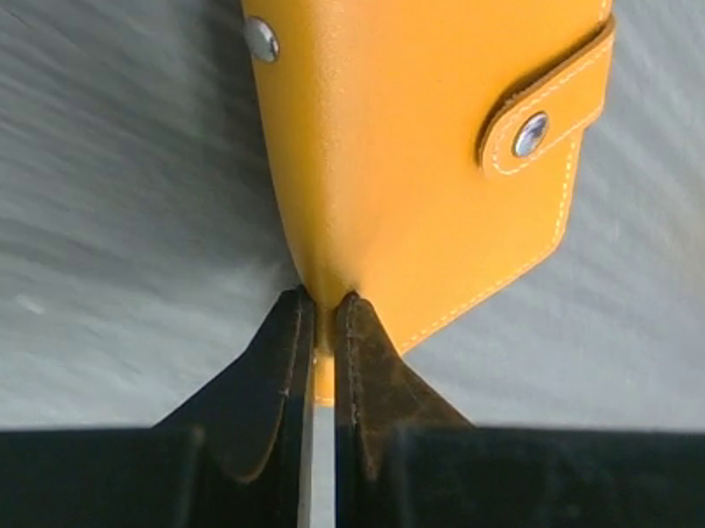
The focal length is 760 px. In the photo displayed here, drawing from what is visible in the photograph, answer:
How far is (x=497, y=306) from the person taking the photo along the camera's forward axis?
0.22m

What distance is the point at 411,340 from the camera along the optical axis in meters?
0.17

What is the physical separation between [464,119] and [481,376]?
124 millimetres

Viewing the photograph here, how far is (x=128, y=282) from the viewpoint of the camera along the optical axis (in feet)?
0.47

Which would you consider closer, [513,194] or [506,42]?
[506,42]

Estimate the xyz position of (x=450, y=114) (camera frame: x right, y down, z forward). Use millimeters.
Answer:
(17, -26, 131)

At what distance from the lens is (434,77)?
12.3 centimetres

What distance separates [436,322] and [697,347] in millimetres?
207

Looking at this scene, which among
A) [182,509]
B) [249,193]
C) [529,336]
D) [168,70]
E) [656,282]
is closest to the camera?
[182,509]

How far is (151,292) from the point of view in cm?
14.7

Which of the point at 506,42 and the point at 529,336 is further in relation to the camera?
the point at 529,336

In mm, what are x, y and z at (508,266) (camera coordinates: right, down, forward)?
(36, 0, 176)

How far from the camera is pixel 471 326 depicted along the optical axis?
219 mm

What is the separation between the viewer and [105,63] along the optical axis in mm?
116

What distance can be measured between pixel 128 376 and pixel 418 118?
0.266ft

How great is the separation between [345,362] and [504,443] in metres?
0.07

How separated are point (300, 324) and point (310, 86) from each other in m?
0.04

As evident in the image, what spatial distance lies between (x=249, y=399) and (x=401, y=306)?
7.0 centimetres

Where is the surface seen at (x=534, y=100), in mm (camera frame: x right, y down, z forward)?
(34, -31, 140)

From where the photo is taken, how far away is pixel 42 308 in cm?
13.6

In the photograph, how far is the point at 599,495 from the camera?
3.3cm

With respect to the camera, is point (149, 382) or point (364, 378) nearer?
point (364, 378)

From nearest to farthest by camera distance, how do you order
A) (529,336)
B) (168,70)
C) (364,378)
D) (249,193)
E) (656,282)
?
(364,378)
(168,70)
(249,193)
(529,336)
(656,282)
